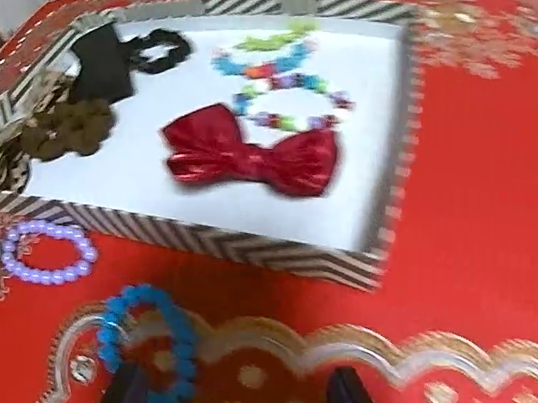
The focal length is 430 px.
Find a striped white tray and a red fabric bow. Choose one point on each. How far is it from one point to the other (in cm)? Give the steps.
Striped white tray: pixel (338, 235), depth ≈ 22.2 cm
Red fabric bow: pixel (206, 140), depth ≈ 24.9 cm
Gap in the image plane ≈ 9.3 cm
Depth gap = 24.9 − 22.2 = 2.7 cm
Total distance = √(gap in the image plane² + depth gap²) = √(9.3² + 2.7²) = 9.7 cm
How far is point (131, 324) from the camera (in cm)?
22.4
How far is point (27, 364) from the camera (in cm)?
23.0
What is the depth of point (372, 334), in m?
0.195
